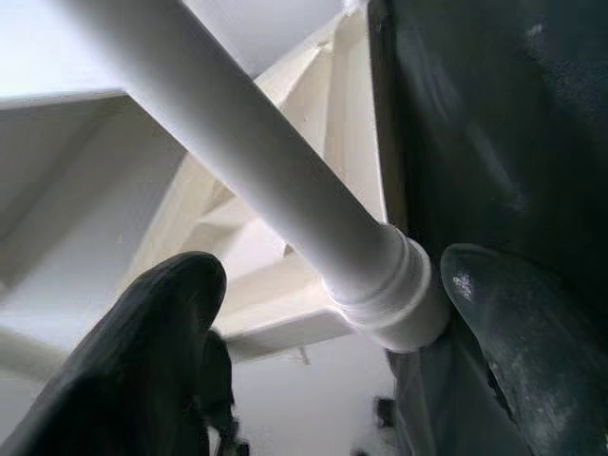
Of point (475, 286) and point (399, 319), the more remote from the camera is point (399, 319).
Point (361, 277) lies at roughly 10.8 centimetres from the camera.
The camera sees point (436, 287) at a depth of 10.5 centimetres.
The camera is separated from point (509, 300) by 7.7 centimetres.
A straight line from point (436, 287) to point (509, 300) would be 2.9 centimetres long.
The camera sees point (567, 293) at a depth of 6.9 centimetres.
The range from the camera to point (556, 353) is 6.2 centimetres.
